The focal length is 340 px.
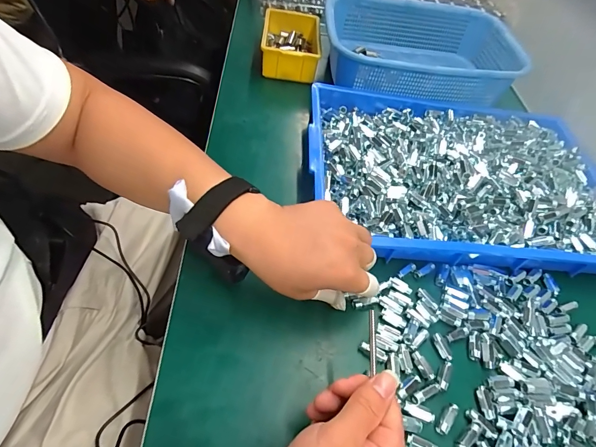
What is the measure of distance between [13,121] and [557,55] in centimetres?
86.6

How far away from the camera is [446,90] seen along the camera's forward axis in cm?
58.9

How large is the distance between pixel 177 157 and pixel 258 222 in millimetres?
105

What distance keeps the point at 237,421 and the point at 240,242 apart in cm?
15.1

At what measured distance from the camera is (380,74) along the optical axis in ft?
2.034

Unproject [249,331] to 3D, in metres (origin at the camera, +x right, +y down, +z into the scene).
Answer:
(-0.047, 0.105, 0.338)

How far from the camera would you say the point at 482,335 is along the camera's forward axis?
356mm

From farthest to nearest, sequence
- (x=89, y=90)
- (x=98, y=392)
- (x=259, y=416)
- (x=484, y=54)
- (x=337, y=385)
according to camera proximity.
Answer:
(x=484, y=54), (x=98, y=392), (x=89, y=90), (x=259, y=416), (x=337, y=385)

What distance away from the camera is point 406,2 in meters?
0.663

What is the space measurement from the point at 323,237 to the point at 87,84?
0.266m

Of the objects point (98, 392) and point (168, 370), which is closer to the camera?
point (168, 370)

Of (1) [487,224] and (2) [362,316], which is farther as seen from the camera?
(1) [487,224]

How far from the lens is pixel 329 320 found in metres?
0.351

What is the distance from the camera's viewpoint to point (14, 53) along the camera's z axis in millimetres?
266

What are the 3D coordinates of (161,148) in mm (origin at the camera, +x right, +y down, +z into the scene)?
(-129, -70, 329)

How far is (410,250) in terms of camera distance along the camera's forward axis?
399 mm

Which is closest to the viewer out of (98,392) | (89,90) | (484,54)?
(89,90)

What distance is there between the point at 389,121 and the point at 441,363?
12.92 inches

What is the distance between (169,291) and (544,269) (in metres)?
0.526

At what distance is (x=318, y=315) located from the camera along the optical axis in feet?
1.159

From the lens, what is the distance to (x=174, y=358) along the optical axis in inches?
12.34

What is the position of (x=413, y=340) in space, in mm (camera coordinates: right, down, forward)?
(117, 118, 345)
